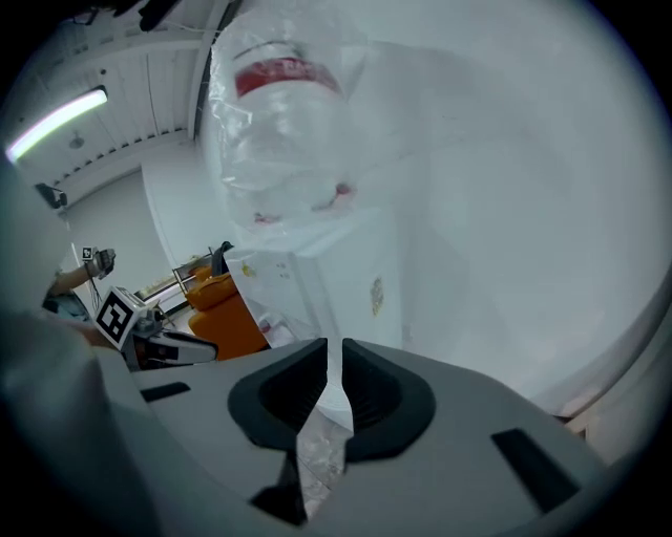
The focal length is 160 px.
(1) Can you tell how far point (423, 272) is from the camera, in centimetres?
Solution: about 38.1 cm
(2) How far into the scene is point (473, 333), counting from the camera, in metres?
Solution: about 0.337 m
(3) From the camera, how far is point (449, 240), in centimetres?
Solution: about 31.1 cm
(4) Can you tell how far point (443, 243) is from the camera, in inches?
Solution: about 12.7 in
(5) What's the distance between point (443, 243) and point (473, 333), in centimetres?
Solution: about 26.7 cm
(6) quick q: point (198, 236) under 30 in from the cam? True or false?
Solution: false
